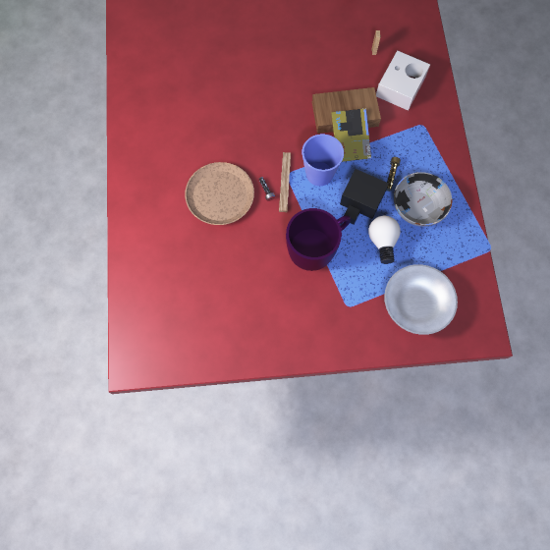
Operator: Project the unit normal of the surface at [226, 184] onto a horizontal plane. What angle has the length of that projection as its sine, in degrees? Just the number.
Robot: 0
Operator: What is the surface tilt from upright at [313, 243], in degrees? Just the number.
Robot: 90
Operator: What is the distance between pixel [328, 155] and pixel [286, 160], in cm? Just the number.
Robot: 8.3
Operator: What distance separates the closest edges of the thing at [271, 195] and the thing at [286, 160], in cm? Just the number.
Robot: 0.8
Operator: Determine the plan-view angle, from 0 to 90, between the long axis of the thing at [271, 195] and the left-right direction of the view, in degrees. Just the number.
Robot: 65
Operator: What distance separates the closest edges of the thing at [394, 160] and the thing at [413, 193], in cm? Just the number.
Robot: 1.4
